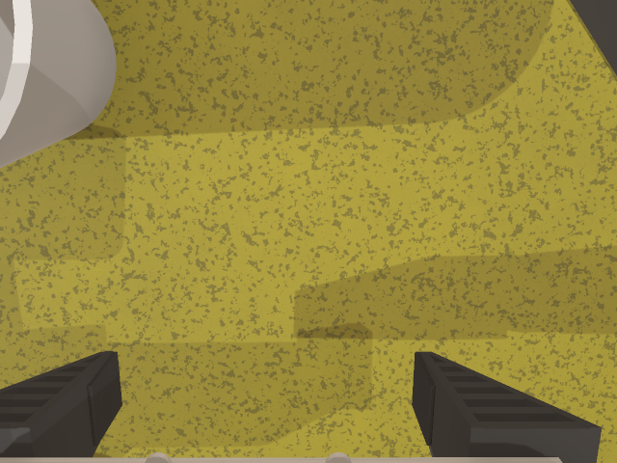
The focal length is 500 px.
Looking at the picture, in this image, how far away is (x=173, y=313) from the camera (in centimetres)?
17.9

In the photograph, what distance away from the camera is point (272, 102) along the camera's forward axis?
16.5cm

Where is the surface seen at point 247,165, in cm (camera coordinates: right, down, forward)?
(-2.1, -2.2, 16.9)

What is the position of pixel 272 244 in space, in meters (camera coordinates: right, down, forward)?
(-0.013, 0.005, 0.175)

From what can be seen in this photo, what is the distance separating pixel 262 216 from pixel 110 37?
0.07 meters

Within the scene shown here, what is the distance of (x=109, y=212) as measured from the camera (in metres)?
0.17

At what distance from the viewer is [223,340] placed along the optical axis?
18.2 centimetres

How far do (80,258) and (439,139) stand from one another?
0.13m

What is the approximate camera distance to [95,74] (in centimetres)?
13.5

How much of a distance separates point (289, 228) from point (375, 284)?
37 mm

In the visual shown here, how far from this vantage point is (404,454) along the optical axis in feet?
0.64

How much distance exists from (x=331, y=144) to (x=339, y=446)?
0.373 feet

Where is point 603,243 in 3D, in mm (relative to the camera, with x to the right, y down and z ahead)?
(104, 4, 180)

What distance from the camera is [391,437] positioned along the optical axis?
193 millimetres

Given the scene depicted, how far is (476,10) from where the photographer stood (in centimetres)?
16.2

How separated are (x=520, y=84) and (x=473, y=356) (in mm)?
97

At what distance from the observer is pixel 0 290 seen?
6.86 inches
